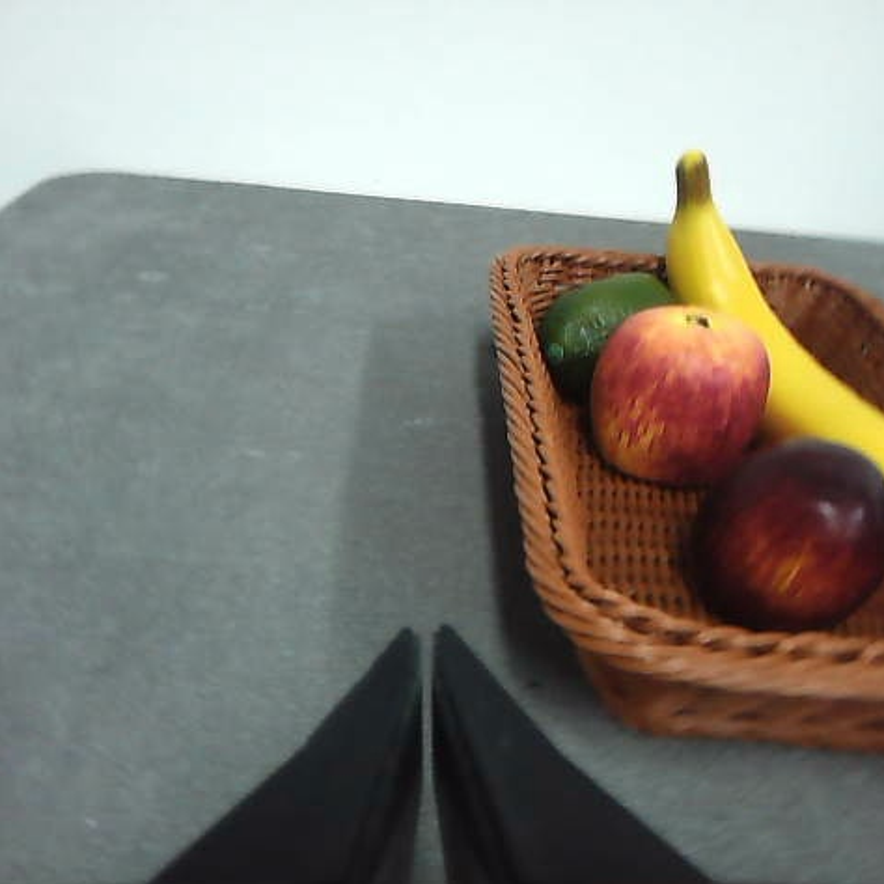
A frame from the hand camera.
[request] What distance lies between the banana and the tips of the gripper? No need to be exact.
[reply] Distance from the fingertips to the banana: 282 mm.
[request] how far till the fingertips are even with the green fruit
No need to be exact.
[reply] The green fruit lies ahead of the gripper tips, along the gripper axis, by 275 mm.
[request] how far left or right do the fingers have to go to be in line with the red-orange apple near (681,381)
No need to be exact.
[reply] With respect to the gripper tips, the lateral displacement of the red-orange apple near (681,381) is 95 mm to the right.
[request] Robot, how far forward along the approach axis is the red-orange apple near (681,381) from your fingertips? No need to be exact.
[reply] The approach depth from the fingertips to the red-orange apple near (681,381) is about 203 mm.
[request] Verify: TCP axis passes within 30 mm of the green fruit.
[reply] No
